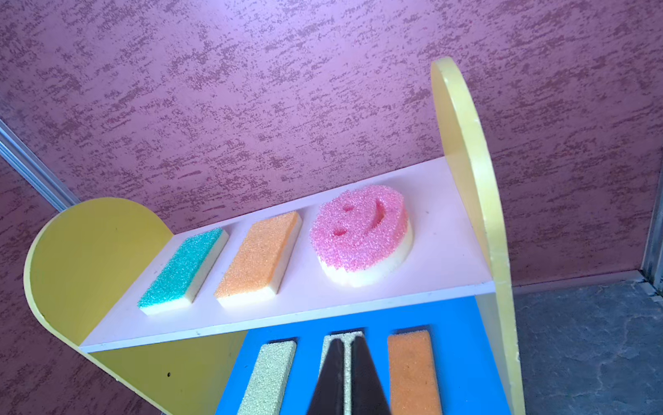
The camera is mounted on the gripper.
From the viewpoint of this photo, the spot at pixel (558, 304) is 0.557 metres away.
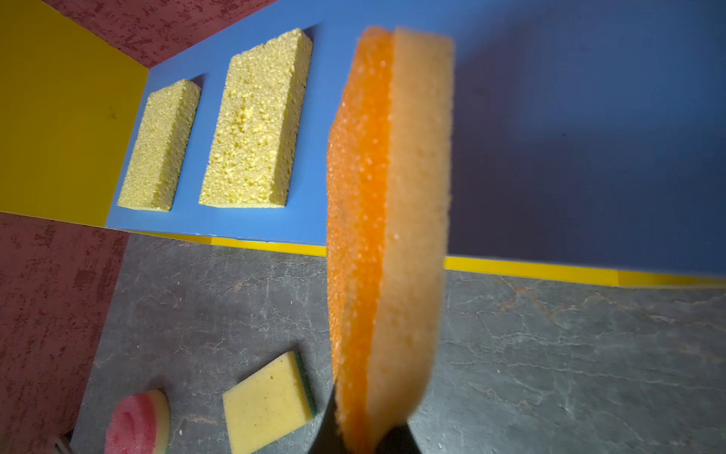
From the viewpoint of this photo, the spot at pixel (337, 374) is 0.064 metres away.
